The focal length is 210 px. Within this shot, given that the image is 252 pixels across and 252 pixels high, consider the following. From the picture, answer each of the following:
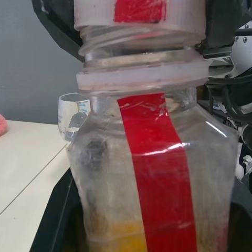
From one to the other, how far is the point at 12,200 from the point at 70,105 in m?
0.192

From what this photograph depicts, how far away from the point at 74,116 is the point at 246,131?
25.4 centimetres

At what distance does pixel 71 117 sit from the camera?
13.14 inches

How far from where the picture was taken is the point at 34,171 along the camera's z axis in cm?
41.7

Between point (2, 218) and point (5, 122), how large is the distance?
36.4 cm

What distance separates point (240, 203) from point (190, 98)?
1.42 inches

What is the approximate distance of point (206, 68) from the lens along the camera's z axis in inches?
2.56

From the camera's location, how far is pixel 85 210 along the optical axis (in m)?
0.061

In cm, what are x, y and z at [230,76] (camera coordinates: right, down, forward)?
(11.9, -5.6, 23.3)

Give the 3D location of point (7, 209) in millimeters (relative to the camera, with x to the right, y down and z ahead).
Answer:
(-191, 135, 327)

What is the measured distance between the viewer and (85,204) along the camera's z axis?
61 mm

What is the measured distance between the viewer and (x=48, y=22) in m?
0.063

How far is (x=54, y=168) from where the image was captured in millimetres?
428

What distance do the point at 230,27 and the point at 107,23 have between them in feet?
0.131

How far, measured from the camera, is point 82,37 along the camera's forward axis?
0.064 meters

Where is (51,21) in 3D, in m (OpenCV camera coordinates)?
(-0.023, -0.032, 0.062)

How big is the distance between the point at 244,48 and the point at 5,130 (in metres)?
0.621

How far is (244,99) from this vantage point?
0.800 ft
